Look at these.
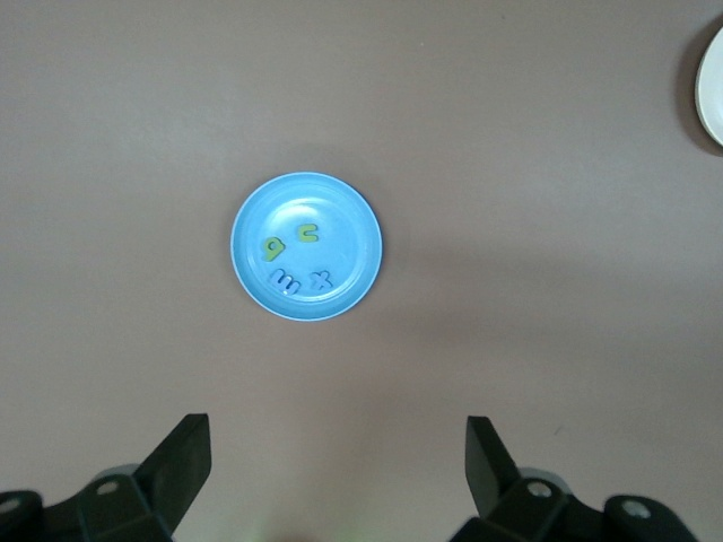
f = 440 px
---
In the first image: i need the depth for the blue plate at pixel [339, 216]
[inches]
23.5 inches.

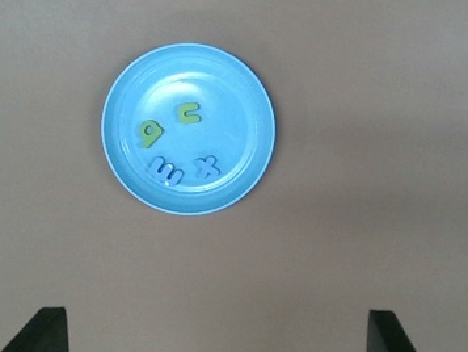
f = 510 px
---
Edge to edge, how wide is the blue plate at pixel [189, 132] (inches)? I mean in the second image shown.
7.9 inches.

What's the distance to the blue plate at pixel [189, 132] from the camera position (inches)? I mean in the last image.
23.9 inches.

